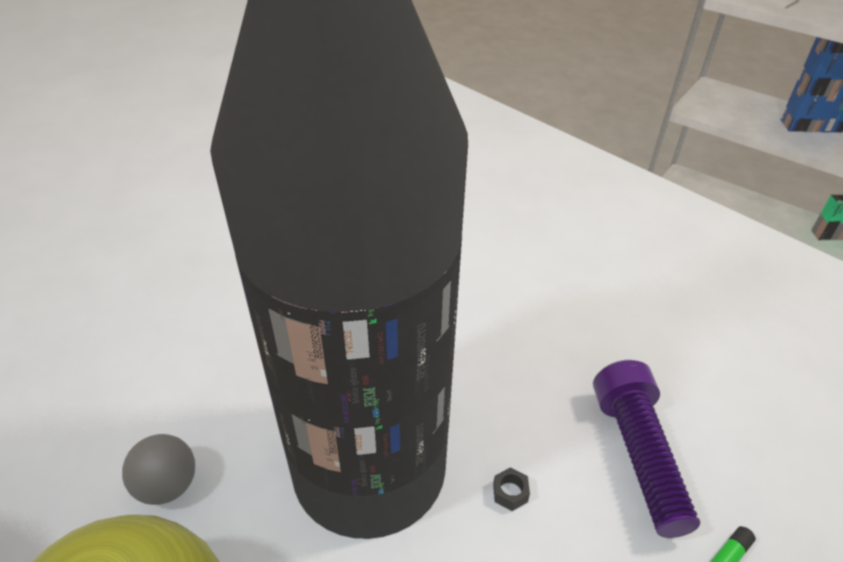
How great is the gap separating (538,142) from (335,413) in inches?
14.60

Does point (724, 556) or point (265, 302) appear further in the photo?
point (724, 556)

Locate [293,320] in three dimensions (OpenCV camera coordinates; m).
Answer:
(-0.039, 0.012, 0.199)

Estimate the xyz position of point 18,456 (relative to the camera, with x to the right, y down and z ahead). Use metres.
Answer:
(-0.200, 0.087, 0.325)

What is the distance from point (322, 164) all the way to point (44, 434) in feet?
0.863

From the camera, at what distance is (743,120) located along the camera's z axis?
1.140 m

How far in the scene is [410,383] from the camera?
22.6 cm

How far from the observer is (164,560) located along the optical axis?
0.730 feet

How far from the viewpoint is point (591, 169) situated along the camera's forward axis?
0.511 metres

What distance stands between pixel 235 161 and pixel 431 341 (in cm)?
8.8

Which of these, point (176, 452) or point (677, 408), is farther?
point (677, 408)

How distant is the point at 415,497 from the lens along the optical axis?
0.938 feet

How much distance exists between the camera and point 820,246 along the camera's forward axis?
1.205 meters

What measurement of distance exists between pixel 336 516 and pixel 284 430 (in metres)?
0.052

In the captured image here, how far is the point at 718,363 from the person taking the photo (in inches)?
14.66

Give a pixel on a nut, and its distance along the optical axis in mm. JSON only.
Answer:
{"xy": [514, 479], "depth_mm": 314}

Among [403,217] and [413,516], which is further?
[413,516]

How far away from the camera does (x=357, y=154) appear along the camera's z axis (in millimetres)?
163
